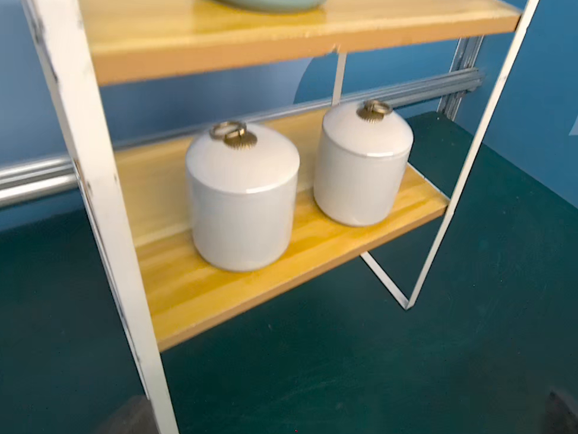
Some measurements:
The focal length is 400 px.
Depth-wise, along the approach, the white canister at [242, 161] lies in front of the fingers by 160 millimetres.
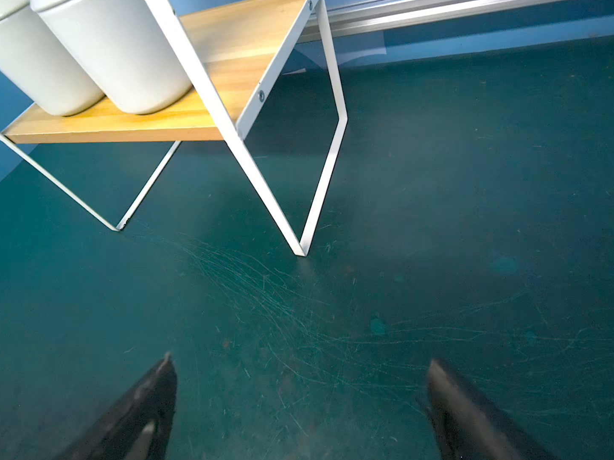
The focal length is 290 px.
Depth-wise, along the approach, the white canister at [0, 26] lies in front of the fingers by 189 millimetres.
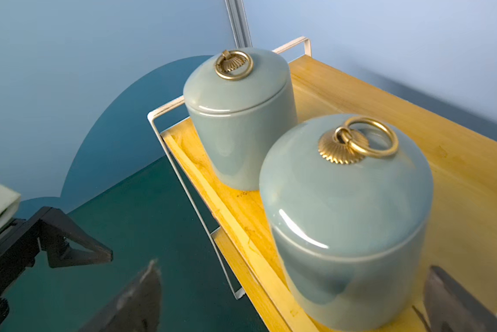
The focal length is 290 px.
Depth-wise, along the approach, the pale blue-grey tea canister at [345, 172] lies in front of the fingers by 34 millimetres.
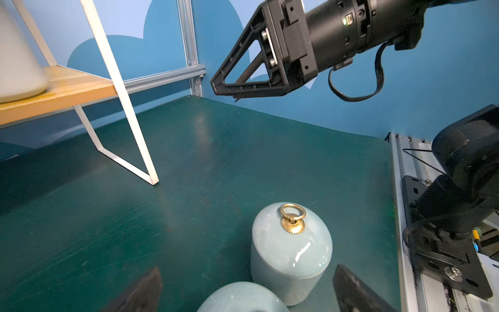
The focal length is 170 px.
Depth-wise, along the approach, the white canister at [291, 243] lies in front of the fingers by 45 millimetres.
